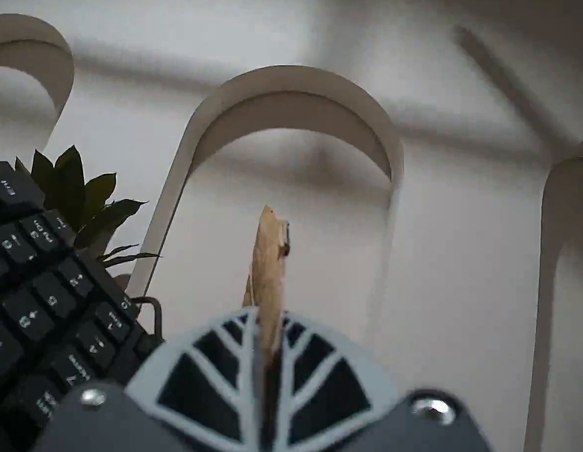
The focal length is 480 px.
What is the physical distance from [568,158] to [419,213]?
2.660 feet

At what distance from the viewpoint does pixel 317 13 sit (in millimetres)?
1908

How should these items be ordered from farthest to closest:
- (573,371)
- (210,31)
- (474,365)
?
1. (210,31)
2. (573,371)
3. (474,365)

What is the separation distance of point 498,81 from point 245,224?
1.134 metres

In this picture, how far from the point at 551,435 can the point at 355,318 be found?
772mm

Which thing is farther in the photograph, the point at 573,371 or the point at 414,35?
the point at 414,35

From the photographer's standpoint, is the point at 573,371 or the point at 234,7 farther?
the point at 234,7

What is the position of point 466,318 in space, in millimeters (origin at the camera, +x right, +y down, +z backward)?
(548, 296, -1529)

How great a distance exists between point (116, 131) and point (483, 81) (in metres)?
1.421

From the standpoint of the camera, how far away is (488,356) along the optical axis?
4.892 feet

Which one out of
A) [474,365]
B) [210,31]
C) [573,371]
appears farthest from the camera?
[210,31]

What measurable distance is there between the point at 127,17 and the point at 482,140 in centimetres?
150.0

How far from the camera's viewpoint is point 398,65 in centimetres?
183.3

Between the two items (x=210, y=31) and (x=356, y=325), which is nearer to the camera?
(x=356, y=325)

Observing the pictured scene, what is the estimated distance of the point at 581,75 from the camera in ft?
6.086

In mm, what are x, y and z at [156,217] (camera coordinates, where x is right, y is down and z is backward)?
(-469, -23, -1654)

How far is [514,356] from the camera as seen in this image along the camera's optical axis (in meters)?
1.494

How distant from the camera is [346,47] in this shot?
6.086 feet

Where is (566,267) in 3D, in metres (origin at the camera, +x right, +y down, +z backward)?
(1.040, 0.166, -1.795)

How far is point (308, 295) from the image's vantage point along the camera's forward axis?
1736 mm

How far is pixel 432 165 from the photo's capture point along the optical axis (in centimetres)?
169.8

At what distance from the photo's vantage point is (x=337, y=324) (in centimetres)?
170.6

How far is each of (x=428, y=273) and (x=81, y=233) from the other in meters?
1.082
